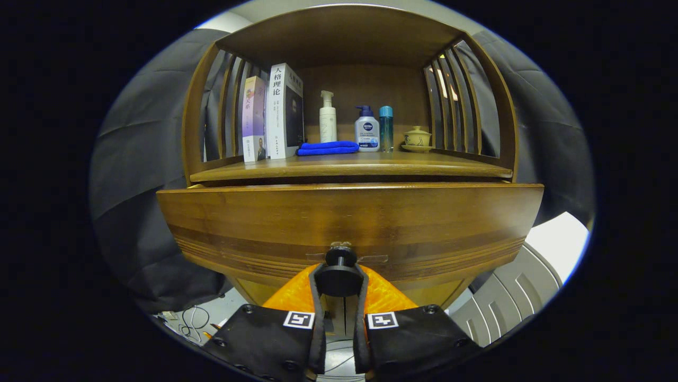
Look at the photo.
The spot at pixel (366, 84) or the wooden drawer located at (349, 225), which one's closer? -> The wooden drawer located at (349, 225)
The counter located at (349, 165) or the blue cloth located at (327, 148), which one's closer? -> The counter
The spot at pixel (381, 187) or the spot at pixel (296, 175), which one's closer? -> The spot at pixel (381, 187)
The spot at pixel (409, 244) or the spot at pixel (297, 309), which one's closer? -> The spot at pixel (297, 309)
Could you tell me how far apart the wooden drawer located at (349, 225) and the blue cloth located at (327, 148) really are? -> ~25.9 cm
Quick one: depth of the spot at pixel (476, 255)? -> ~14.8 cm
